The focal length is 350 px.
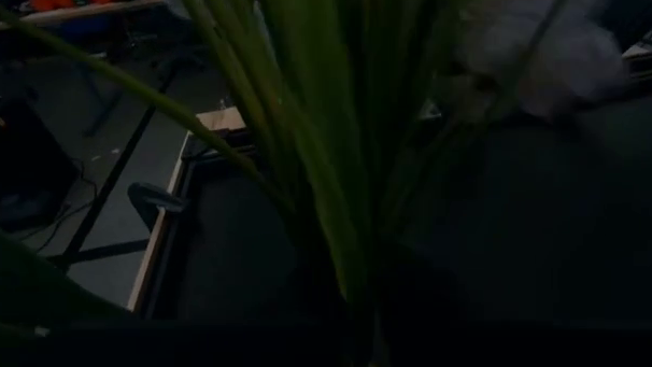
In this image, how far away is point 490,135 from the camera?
44.5cm

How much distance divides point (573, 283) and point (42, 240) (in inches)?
84.97

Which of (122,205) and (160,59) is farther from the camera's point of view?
(160,59)

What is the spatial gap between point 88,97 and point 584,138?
3.642m

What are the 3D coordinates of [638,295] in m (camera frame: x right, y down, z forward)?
(0.240, 0.086, 0.259)

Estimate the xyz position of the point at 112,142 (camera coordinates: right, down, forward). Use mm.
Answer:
(-1466, -280, 2399)

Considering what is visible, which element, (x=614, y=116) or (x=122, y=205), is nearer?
(x=614, y=116)

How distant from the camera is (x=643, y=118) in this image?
424 mm

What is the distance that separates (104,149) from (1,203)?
2.235 feet

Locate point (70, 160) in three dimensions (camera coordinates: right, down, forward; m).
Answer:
(-1.526, -0.135, 2.084)

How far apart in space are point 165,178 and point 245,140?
1.709 meters

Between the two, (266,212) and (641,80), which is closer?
(266,212)

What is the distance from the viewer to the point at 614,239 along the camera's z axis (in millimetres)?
299

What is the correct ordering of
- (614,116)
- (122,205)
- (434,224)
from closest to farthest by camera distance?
(434,224), (614,116), (122,205)

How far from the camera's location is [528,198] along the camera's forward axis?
351mm

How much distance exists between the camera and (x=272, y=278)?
1.065 ft

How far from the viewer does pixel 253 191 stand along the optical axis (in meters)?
0.427

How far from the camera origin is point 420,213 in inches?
14.24

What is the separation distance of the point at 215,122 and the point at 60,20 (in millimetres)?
2284

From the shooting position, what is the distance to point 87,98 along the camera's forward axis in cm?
305.1

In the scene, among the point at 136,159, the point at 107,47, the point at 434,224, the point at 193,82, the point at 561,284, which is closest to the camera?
the point at 561,284

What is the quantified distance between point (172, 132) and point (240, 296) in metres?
2.348

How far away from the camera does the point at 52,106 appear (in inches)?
118.62
